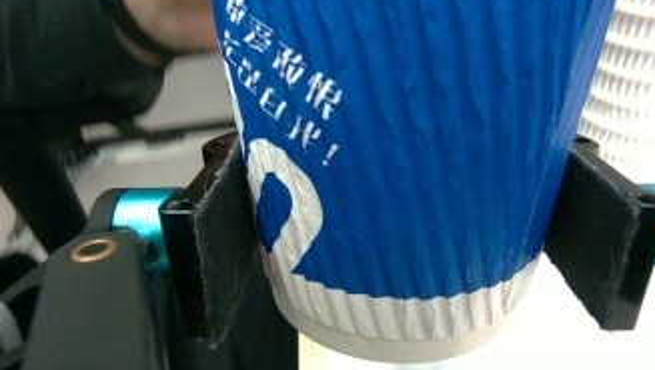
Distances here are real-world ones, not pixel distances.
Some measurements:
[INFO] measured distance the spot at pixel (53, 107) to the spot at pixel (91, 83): 4 cm
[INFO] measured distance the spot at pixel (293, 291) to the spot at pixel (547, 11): 7 cm
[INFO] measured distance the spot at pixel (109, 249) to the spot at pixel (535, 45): 7 cm
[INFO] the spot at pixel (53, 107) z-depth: 32 cm
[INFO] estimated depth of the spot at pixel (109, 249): 7 cm
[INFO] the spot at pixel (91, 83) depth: 31 cm
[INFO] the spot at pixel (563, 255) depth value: 9 cm
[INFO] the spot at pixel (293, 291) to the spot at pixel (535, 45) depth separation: 3 cm
